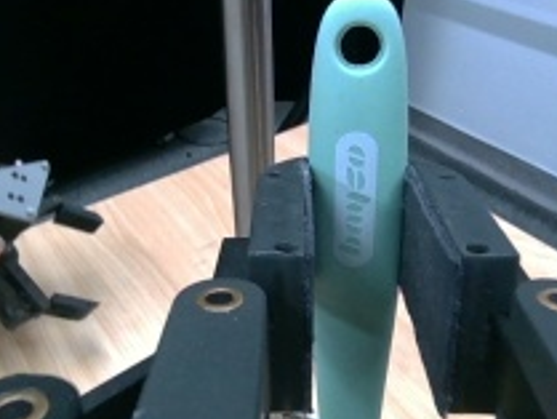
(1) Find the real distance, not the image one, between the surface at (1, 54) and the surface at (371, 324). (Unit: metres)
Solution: 1.471 m
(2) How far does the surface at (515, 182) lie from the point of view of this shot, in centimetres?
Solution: 168.2 cm
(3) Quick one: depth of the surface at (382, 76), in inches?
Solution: 3.7 in
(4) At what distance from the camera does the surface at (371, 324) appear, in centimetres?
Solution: 12.3 cm
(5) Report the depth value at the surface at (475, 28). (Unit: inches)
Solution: 63.3 in
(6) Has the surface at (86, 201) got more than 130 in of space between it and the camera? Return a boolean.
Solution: false
